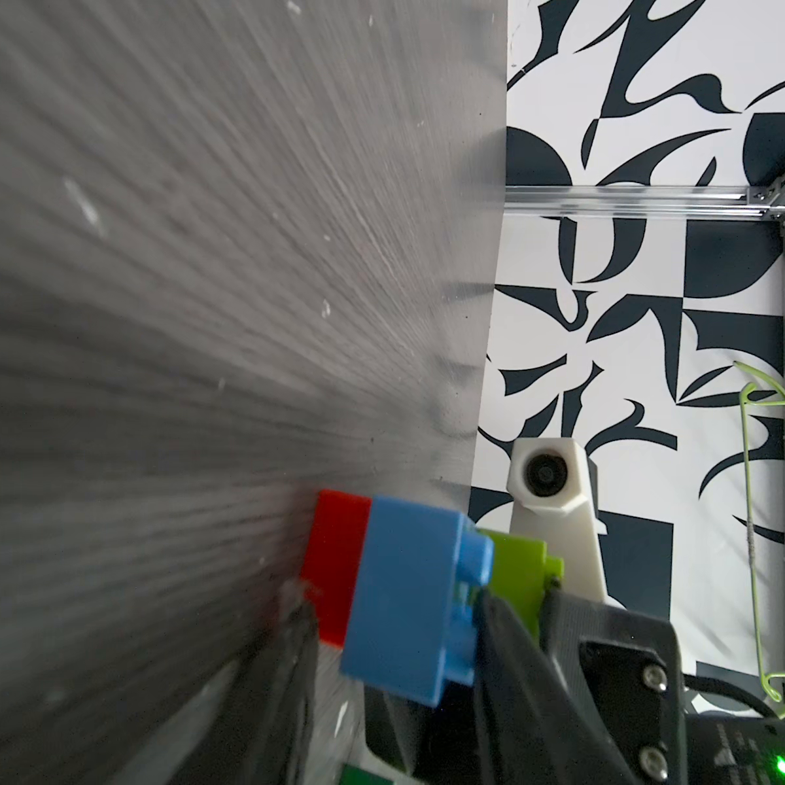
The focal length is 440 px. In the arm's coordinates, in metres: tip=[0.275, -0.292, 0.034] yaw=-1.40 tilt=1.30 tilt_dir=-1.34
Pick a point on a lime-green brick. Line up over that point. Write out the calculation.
Lime-green brick: at (524, 568)
Where the gripper would land: (348, 615)
Gap right in the picture ≈ 0.039 m
Gap up in the picture ≈ -0.014 m (as if seen from straight overhead; perspective puts the point's pixel above the landing spot)
Picture right, in the arm's axes = (cos(yaw), sin(yaw)) = (cos(-1.40), sin(-1.40)) = (0.170, -0.985)
Picture up, in the arm's axes = (-sin(yaw), cos(yaw)) = (0.985, 0.170)
Move = gap right · picture right + gap up · picture up = 0.039 · (0.170, -0.985) + (-0.014) · (0.985, 0.170) = (-0.007, -0.041) m
New position = tip + move = (0.275, -0.292) + (-0.007, -0.041) = (0.268, -0.333) m
Length of the move = √((-0.007)² + (-0.041)²) = 0.042 m
Lined up before the move (within 0.02 m)? 0.042 ≥ 0.02, so no
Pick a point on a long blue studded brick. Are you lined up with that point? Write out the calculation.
Long blue studded brick: at (410, 639)
Where the gripper would land: (348, 615)
Gap right in the picture ≈ -0.009 m (as if seen from straight overhead; perspective puts the point's pixel right of the landing spot)
Gap up in the picture ≈ 0.011 m (as if seen from straight overhead; perspective puts the point's pixel below the landing spot)
Picture right, in the arm's axes = (cos(yaw), sin(yaw)) = (cos(-1.40), sin(-1.40)) = (0.170, -0.985)
Picture up, in the arm's axes = (-sin(yaw), cos(yaw)) = (0.985, 0.170)
Move = gap right · picture right + gap up · picture up = -0.009 · (0.170, -0.985) + 0.011 · (0.985, 0.170) = (0.009, 0.011) m
New position = tip + move = (0.275, -0.292) + (0.009, 0.011) = (0.284, -0.281) m
Length of the move = √(0.009² + 0.011²) = 0.014 m
Lined up (within 0.02 m)? 0.014 < 0.02, so yes
